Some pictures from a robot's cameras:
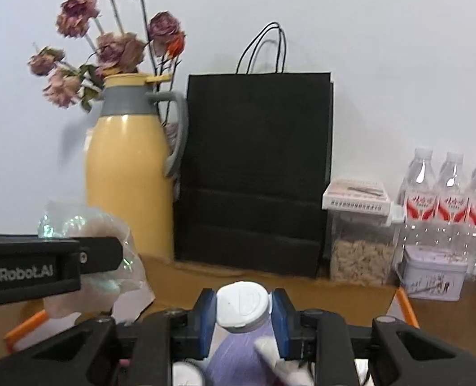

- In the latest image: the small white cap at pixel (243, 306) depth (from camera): 13 cm.
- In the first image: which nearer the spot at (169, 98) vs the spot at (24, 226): The spot at (169, 98).
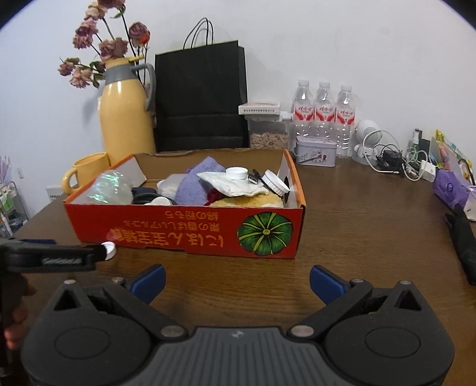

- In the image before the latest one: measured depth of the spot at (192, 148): 58 cm.
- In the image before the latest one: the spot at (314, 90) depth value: 48 cm.
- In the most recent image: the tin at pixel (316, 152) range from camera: 52 cm.
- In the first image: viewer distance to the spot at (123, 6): 69 cm.
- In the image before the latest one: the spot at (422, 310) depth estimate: 41 cm.
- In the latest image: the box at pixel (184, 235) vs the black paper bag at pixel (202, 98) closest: The box.
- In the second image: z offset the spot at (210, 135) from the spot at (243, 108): 9 cm.
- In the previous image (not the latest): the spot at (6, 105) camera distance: 90 cm.
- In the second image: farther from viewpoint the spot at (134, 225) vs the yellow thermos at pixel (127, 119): The yellow thermos at pixel (127, 119).
